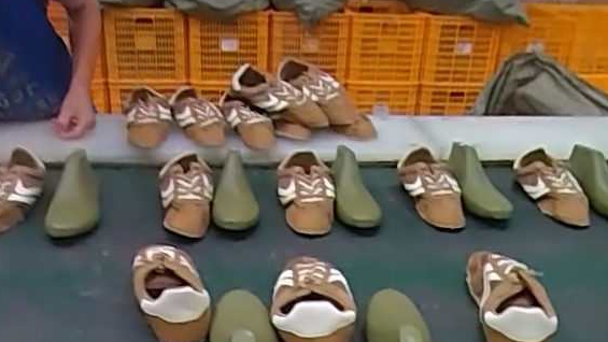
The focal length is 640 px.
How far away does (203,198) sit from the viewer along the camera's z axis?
1.11 m

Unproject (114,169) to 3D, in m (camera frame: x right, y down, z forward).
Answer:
(-0.395, -0.003, 1.327)

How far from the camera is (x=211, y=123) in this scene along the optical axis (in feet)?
4.49

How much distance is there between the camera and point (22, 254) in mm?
999

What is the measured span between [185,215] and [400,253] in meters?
0.37

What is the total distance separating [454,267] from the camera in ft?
3.33

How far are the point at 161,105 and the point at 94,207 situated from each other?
363mm

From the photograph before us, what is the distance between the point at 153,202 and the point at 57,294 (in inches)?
10.64

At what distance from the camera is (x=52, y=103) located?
1417mm

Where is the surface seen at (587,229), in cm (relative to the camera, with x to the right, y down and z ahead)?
(53.1, 11.0, 120.3)

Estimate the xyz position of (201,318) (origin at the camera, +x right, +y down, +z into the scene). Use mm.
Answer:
(-131, 189, 813)

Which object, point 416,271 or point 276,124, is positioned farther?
point 276,124

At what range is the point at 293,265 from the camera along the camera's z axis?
0.93m

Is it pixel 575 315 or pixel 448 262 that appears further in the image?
pixel 448 262

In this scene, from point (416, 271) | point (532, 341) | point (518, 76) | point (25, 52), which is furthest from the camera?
point (518, 76)

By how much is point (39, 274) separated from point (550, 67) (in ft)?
5.41

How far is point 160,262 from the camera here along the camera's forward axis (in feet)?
2.86

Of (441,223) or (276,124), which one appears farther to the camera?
(276,124)

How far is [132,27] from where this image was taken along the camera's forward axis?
281.1 cm

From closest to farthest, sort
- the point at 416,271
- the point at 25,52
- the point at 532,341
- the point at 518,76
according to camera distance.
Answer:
the point at 532,341 < the point at 416,271 < the point at 25,52 < the point at 518,76

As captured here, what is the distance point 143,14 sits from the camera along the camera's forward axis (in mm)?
2787

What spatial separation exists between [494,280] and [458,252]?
0.527ft

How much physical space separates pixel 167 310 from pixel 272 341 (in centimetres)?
14.0
